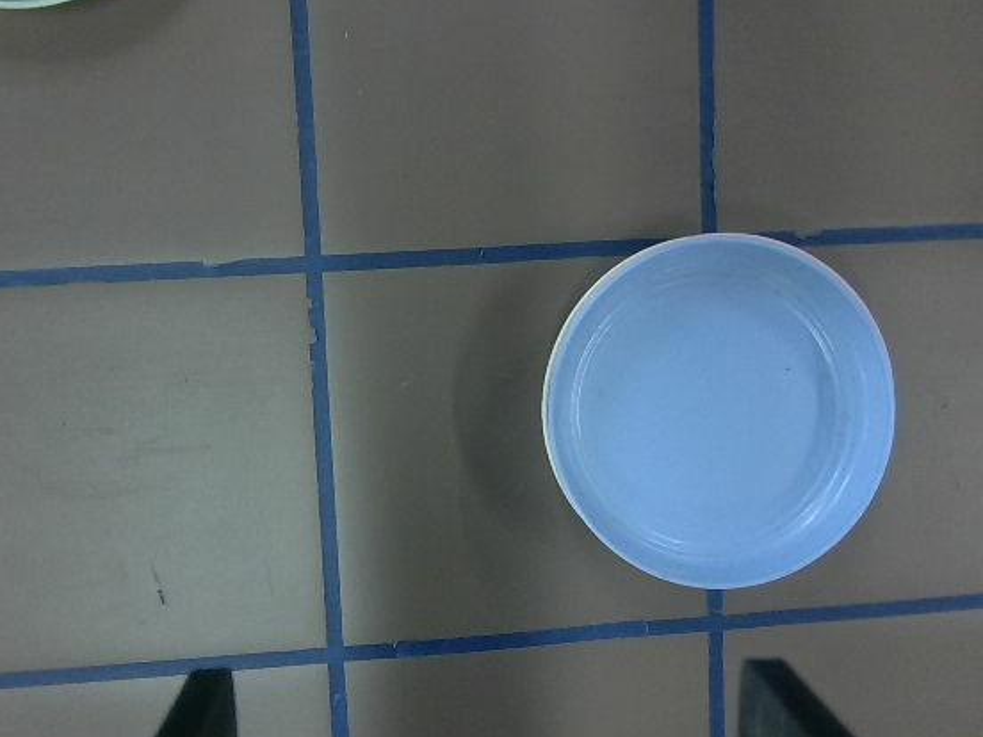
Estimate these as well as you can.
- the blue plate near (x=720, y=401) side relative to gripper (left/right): Right.
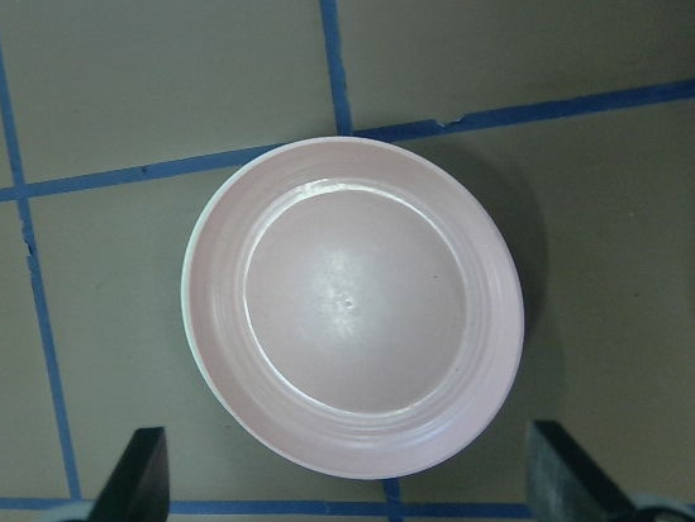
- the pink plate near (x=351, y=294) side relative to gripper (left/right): Right.
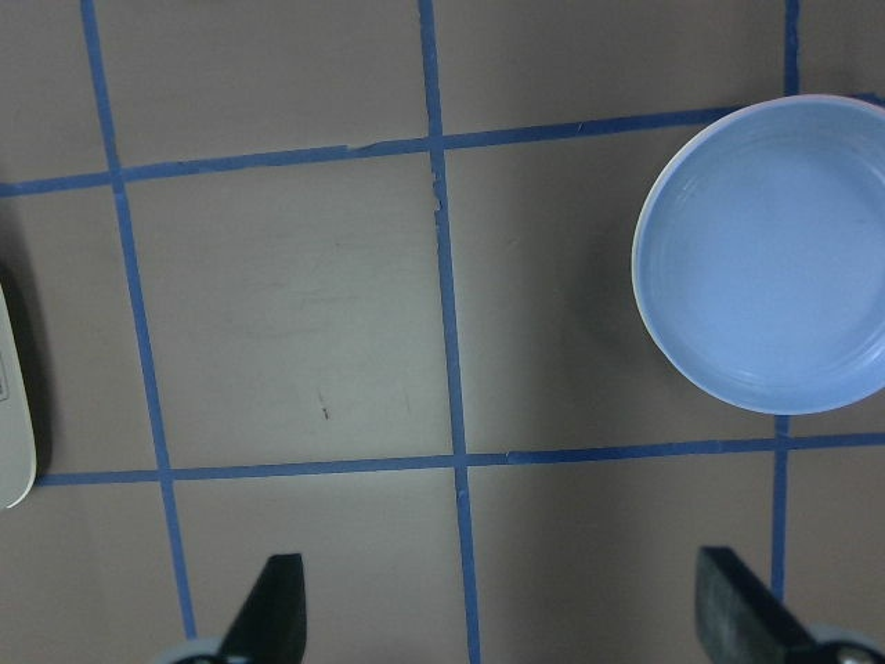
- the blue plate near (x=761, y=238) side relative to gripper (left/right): Right.
